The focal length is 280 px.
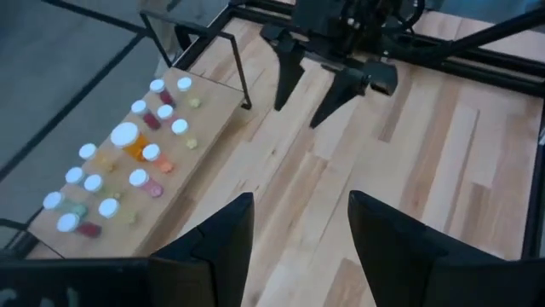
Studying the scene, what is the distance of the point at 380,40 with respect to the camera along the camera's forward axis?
1.975 feet

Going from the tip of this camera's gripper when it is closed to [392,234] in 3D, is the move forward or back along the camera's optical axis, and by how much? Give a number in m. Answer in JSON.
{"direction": "back", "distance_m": 0.037}

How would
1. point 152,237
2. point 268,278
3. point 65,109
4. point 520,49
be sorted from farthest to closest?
point 65,109 → point 520,49 → point 152,237 → point 268,278

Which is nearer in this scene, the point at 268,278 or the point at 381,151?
the point at 268,278

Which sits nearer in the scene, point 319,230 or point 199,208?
point 319,230

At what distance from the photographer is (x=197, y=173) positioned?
52.9 centimetres

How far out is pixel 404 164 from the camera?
1.624 ft

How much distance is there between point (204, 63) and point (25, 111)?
6.180ft

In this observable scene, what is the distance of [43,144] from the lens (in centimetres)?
167.1

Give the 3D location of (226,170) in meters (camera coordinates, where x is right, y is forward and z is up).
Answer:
(-0.092, 0.527, -0.026)

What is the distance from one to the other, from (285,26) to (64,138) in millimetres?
1852

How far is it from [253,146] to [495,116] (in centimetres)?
46.7

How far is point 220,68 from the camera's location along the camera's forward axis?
656mm

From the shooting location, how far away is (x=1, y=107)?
73.50 inches

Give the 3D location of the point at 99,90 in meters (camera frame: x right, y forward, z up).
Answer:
(-1.179, 1.833, 0.438)

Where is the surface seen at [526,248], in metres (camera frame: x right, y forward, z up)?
(0.377, 0.410, -0.138)

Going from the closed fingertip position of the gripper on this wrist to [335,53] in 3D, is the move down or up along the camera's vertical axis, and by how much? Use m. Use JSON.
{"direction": "up", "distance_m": 0.142}

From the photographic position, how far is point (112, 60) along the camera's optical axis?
1.963 meters

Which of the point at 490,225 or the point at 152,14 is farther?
the point at 152,14

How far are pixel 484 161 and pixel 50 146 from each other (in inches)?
82.64

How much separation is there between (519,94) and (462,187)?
25.1 cm

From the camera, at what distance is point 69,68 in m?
1.973

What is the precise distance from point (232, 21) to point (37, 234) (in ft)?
2.070

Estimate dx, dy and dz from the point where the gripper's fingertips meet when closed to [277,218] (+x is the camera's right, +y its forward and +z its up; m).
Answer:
(-0.007, 0.363, -0.088)

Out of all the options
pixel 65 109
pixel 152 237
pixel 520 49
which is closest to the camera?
pixel 152 237

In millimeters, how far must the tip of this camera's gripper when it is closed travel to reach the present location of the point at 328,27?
238

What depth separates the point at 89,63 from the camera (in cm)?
197.4
